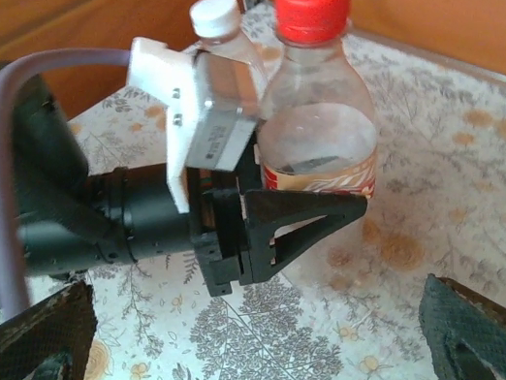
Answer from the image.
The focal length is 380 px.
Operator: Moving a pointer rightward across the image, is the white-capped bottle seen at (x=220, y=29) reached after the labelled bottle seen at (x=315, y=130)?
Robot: no
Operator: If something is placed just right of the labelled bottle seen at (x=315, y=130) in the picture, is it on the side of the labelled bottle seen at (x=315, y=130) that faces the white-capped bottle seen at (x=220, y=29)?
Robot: no
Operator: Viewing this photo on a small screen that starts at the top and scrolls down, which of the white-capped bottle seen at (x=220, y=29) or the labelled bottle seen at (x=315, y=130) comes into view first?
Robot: the white-capped bottle
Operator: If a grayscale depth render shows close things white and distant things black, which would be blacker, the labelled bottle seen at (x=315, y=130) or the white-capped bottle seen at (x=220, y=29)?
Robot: the white-capped bottle
